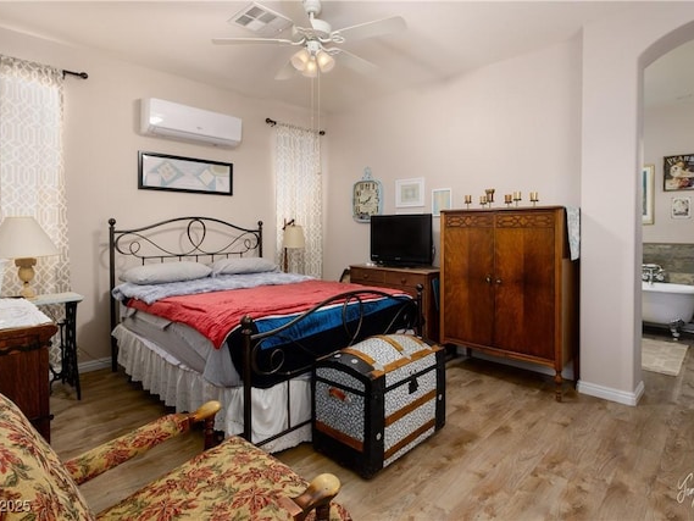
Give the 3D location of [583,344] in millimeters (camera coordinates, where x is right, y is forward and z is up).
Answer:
(1845, 3086, -655)

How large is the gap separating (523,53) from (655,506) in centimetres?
340

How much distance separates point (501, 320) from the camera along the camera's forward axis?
3.22 m

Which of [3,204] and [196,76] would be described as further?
[196,76]

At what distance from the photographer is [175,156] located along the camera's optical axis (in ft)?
13.2

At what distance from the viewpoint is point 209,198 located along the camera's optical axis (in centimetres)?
431

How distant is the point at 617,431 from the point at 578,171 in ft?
6.44

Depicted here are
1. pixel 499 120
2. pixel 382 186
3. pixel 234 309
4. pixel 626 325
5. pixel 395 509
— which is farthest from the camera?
pixel 382 186

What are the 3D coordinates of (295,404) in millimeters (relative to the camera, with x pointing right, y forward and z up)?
(-293, 2290, -823)

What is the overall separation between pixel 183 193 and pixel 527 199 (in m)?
3.34

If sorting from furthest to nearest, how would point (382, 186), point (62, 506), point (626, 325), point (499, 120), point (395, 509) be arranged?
point (382, 186)
point (499, 120)
point (626, 325)
point (395, 509)
point (62, 506)

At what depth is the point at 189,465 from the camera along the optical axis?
1382 millimetres

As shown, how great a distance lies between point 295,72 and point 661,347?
4.57 m

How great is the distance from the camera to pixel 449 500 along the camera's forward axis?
6.06ft

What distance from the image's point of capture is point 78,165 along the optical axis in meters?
3.47

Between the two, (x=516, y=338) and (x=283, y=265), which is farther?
(x=283, y=265)

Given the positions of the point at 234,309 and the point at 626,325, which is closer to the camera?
the point at 234,309

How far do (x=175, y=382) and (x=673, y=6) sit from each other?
13.5 ft

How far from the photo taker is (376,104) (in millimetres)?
4718

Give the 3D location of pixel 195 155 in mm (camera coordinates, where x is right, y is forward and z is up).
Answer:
(-1577, 4186, 1096)

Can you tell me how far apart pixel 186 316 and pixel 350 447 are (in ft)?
3.99

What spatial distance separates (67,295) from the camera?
305 cm

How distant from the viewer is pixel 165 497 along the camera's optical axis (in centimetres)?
123
